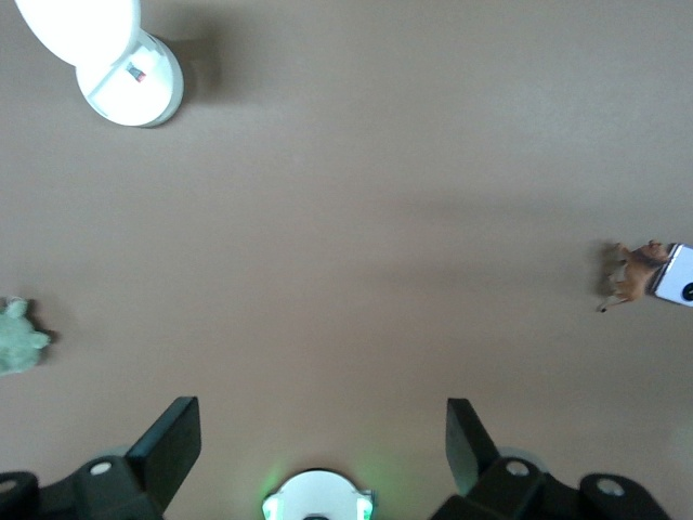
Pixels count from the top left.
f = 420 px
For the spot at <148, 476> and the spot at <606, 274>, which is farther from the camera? The spot at <606, 274>.
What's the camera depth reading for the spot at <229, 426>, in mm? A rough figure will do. 694 millimeters.
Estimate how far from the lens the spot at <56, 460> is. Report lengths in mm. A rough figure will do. 702 millimeters.
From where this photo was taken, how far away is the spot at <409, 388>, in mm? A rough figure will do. 686 millimeters.
